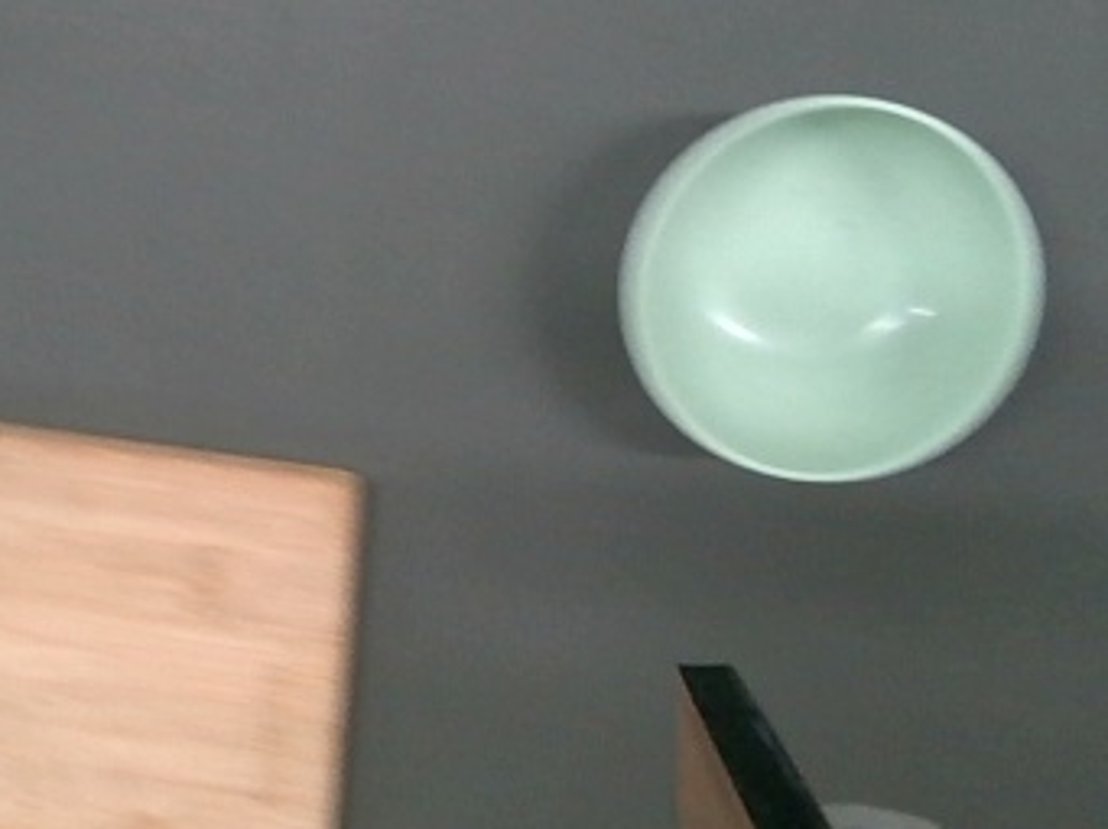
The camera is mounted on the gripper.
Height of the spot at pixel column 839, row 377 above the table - 1.9 centimetres
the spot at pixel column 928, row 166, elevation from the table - 3.4 centimetres
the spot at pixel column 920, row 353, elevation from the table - 2.8 centimetres
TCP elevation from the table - 34.2 centimetres
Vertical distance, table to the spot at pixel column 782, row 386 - 1.8 centimetres
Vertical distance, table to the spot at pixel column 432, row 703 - 0.0 centimetres
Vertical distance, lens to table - 48.8 centimetres
